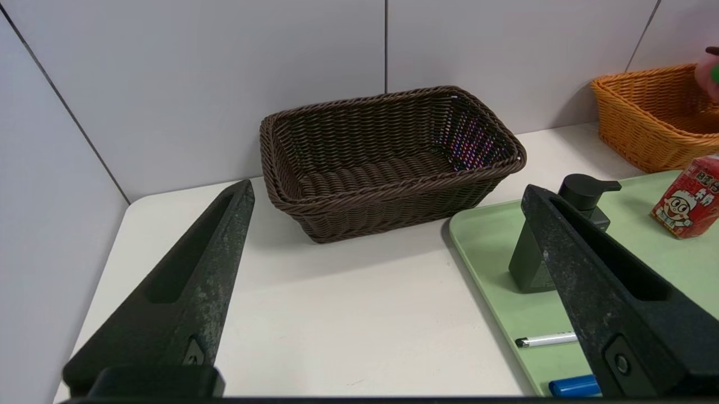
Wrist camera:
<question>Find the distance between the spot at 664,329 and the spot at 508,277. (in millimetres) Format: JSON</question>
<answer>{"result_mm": 355}</answer>
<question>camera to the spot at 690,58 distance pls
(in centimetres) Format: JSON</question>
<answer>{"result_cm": 59.0}</answer>
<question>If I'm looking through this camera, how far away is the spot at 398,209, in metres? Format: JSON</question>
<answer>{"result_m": 0.421}</answer>
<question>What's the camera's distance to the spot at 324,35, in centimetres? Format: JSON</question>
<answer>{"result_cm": 44.5}</answer>
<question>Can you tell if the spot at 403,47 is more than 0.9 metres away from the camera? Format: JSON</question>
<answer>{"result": false}</answer>
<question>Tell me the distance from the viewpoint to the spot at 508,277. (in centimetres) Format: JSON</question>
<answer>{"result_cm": 40.0}</answer>
